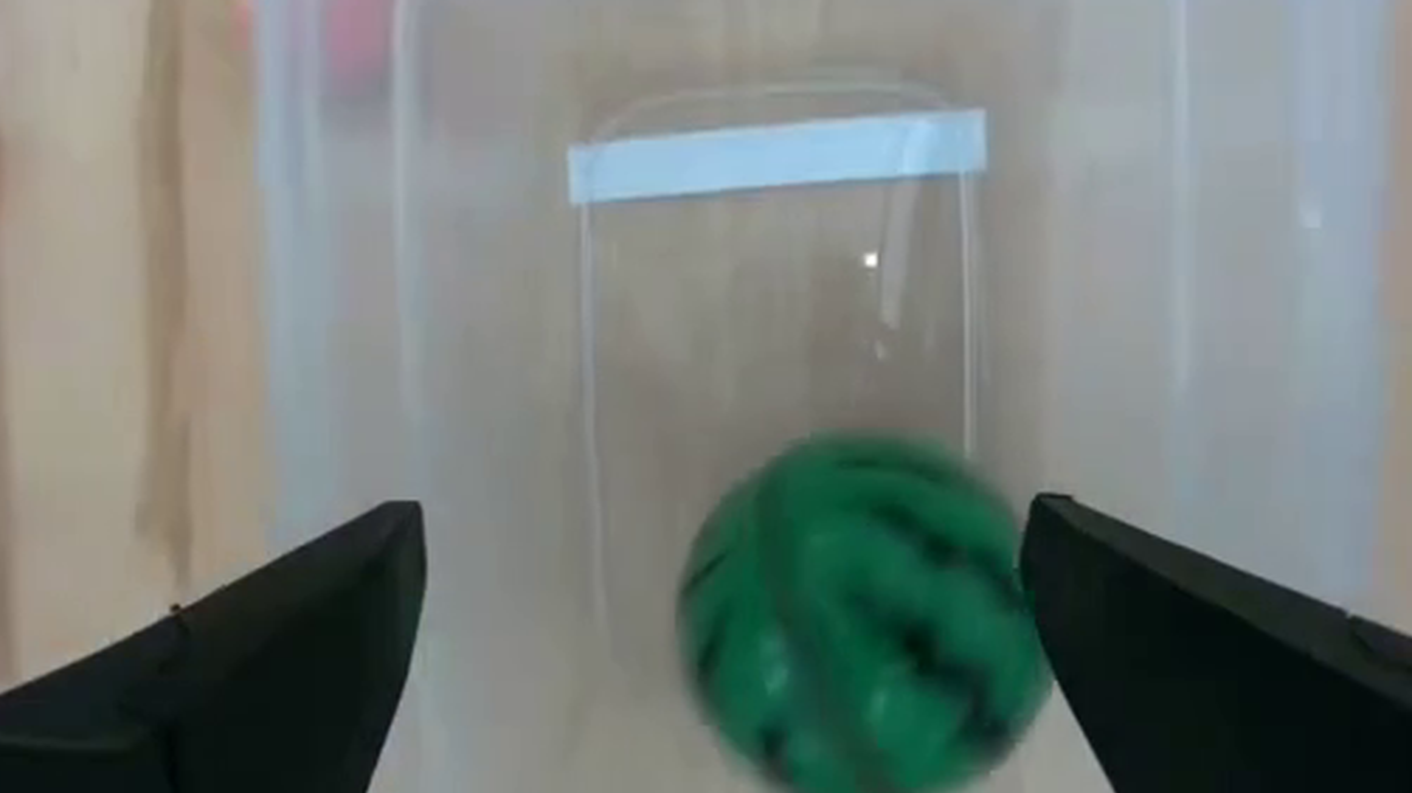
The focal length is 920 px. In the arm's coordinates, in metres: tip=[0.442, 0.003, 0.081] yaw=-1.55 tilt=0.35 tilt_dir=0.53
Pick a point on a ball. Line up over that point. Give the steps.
Ball: pixel (862, 617)
Going straight down, the gripper lands at: (752, 452)
Error right in the image: about 0.020 m
Error up in the image: about -0.018 m
Image right, in the arm's axes = (cos(yaw), sin(yaw)) = (cos(-1.55), sin(-1.55)) = (0.021, -1.000)
Image up, in the arm's axes = (-sin(yaw), cos(yaw)) = (1.000, 0.021)
Move = error right * image right + error up * image up = 0.020 * (0.021, -1.000) + (-0.018) * (1.000, 0.021) = (-0.018, -0.020) m
New position = tip + move = (0.442, 0.003) + (-0.018, -0.020) = (0.424, -0.017) m
Length of the move = sqrt((-0.018)^2 + (-0.020)^2) = 0.027 m
Lined up to begin with (within 0.02 m)? 0.027 >= 0.02, so no
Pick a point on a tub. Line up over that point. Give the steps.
Tub: pixel (434, 206)
Going straight down, the gripper lands at: (752, 452)
Error right in the image: about -0.068 m
Error up in the image: about 0.051 m
Image right, in the arm's axes = (cos(yaw), sin(yaw)) = (cos(-1.55), sin(-1.55)) = (0.021, -1.000)
Image up, in the arm's axes = (-sin(yaw), cos(yaw)) = (1.000, 0.021)
Move = error right * image right + error up * image up = -0.068 * (0.021, -1.000) + 0.051 * (1.000, 0.021) = (0.050, 0.069) m
New position = tip + move = (0.442, 0.003) + (0.050, 0.069) = (0.492, 0.072) m
Length of the move = sqrt(0.050^2 + 0.069^2) = 0.085 m
Lined up to begin with (within 0.02 m)? 0.085 >= 0.02, so no
